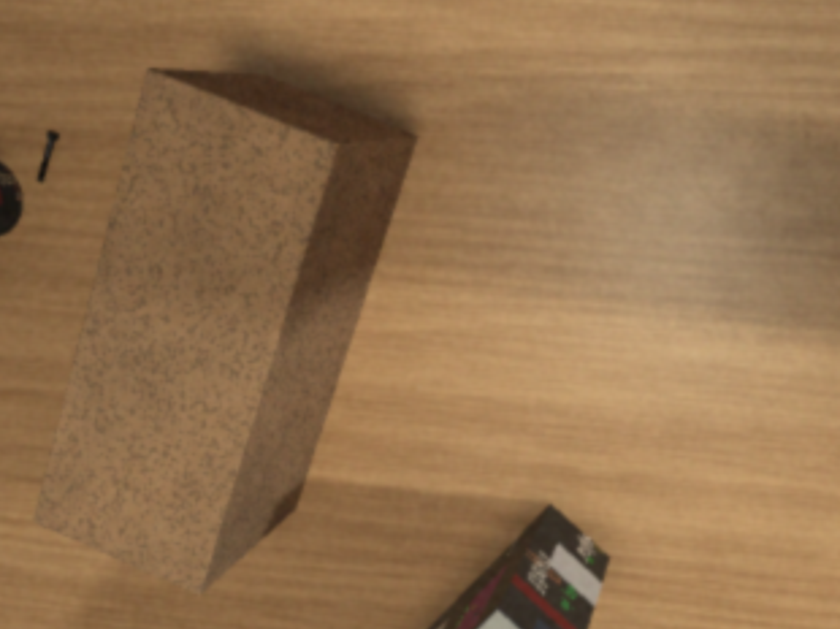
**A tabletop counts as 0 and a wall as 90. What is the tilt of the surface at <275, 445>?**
90 deg

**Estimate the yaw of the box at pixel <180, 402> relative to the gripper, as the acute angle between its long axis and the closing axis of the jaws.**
70 deg

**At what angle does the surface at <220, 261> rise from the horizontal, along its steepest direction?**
0 deg

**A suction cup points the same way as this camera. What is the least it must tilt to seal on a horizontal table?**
20 deg

